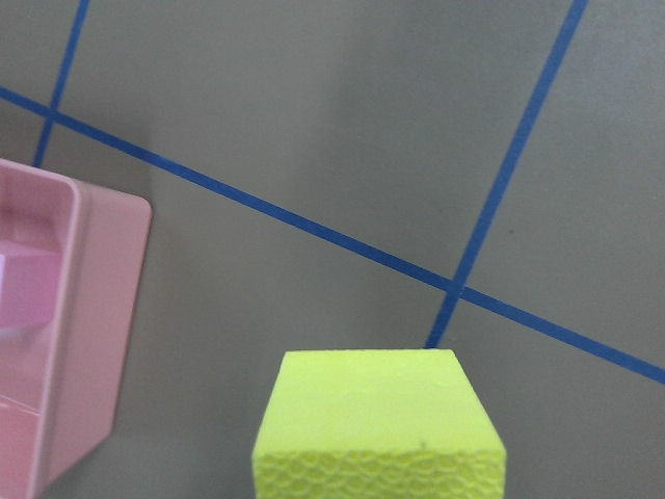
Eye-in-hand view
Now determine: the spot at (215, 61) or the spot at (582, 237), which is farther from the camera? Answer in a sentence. Out of the spot at (215, 61) and the spot at (582, 237), the one further from the camera is the spot at (215, 61).
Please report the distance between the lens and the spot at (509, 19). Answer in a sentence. In this image, the depth of the spot at (509, 19) is roughly 14.0 inches.
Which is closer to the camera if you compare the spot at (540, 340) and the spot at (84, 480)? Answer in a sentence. Of the spot at (540, 340) and the spot at (84, 480), nearest the camera position is the spot at (540, 340).
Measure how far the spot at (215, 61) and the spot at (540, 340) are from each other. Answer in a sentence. The Euclidean distance from the spot at (215, 61) to the spot at (540, 340) measures 13.6 inches.
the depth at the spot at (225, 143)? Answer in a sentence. From the lens, the spot at (225, 143) is about 16.1 inches away.
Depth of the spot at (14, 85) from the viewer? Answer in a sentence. Relative to the camera, the spot at (14, 85) sits at a depth of 17.8 inches.
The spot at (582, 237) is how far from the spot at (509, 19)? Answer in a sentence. Measured point to point, the spot at (509, 19) and the spot at (582, 237) are 6.7 inches apart.
